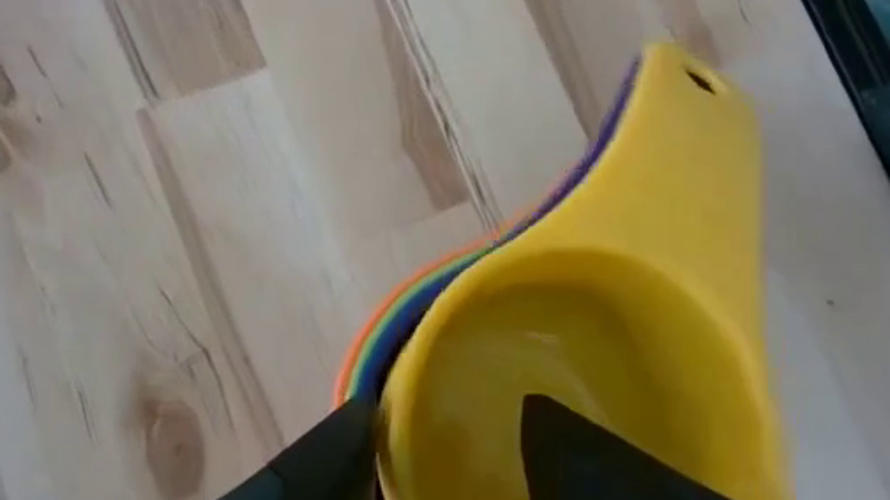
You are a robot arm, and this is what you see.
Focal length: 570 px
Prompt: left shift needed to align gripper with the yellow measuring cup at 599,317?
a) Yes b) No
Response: b

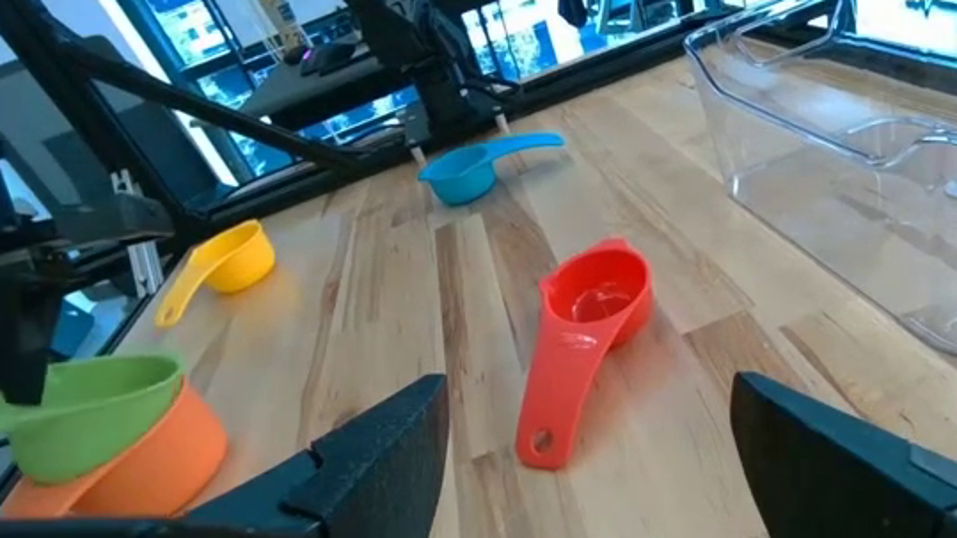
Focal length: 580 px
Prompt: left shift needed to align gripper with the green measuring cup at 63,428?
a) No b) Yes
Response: b

